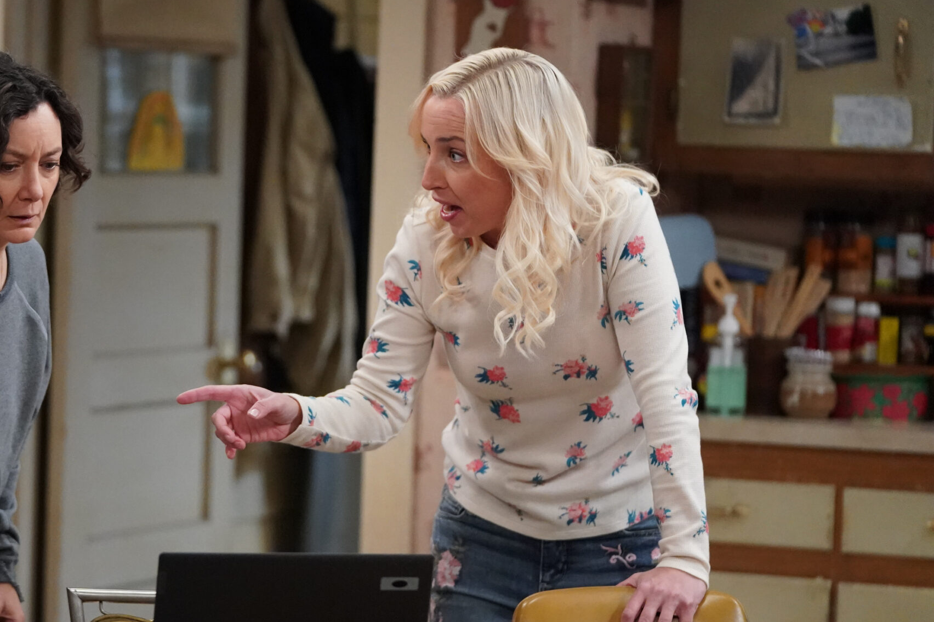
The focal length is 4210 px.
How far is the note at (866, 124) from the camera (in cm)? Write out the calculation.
Opposite edges: (832, 120), (912, 122)
Real size: about 14.3 cm
Size in pixels = sqrt((912 - 832)^2 + (122 - 120)^2) = 80 px
Distance = focal length * real size / size in pixels = 4210 * 14.3 / 80 = 752.5 cm
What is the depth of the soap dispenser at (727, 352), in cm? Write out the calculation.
Opposite edges: (729, 293), (725, 415)
Real size: about 21.8 cm
Size in pixels = sqrt((729 - 725)^2 + (415 - 293)^2) = 122 px
Distance = focal length * real size / size in pixels = 4210 * 21.8 / 122 = 752.3 cm
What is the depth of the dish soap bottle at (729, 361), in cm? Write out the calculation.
Opposite edges: (726, 293), (725, 415)
Real size: about 21.7 cm
Size in pixels = sqrt((726 - 725)^2 + (415 - 293)^2) = 122 px
Distance = focal length * real size / size in pixels = 4210 * 21.7 / 122 = 748.8 cm
